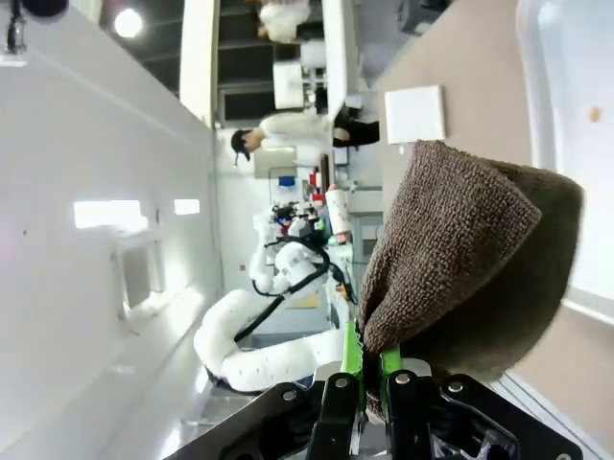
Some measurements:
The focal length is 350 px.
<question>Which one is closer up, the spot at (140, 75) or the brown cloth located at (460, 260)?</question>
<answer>The brown cloth located at (460, 260).</answer>
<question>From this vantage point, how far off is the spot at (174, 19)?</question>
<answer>15.7 ft.</answer>
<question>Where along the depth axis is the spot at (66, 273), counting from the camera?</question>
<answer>6.1 ft.</answer>
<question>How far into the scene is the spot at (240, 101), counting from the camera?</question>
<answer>18.5 ft.</answer>
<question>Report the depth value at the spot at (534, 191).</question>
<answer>0.3 ft.</answer>
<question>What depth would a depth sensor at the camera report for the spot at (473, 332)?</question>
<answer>0.4 ft.</answer>
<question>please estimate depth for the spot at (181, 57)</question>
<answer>16.1 ft.</answer>
